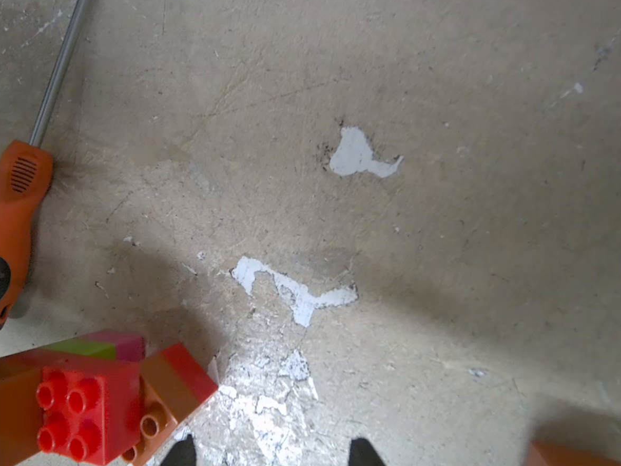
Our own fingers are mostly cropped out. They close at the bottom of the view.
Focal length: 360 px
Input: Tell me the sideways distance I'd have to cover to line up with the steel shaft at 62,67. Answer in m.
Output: left 0.118 m
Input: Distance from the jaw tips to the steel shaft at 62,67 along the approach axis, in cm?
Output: 15.9 cm
